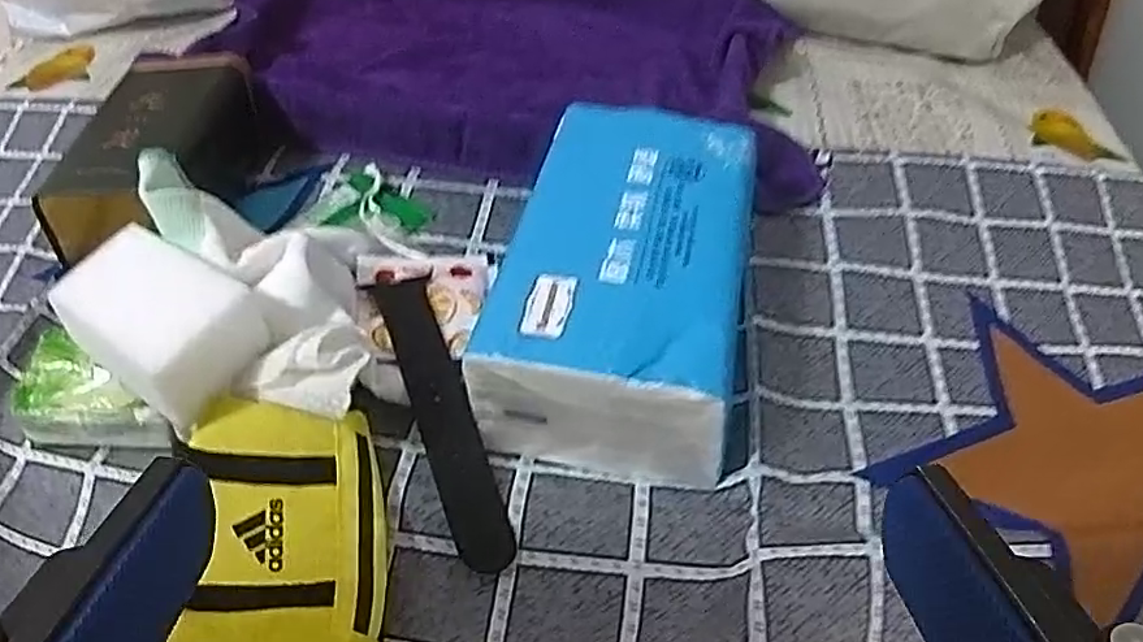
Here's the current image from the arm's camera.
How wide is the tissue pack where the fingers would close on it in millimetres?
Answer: about 88 mm
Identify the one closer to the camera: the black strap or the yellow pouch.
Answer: the yellow pouch
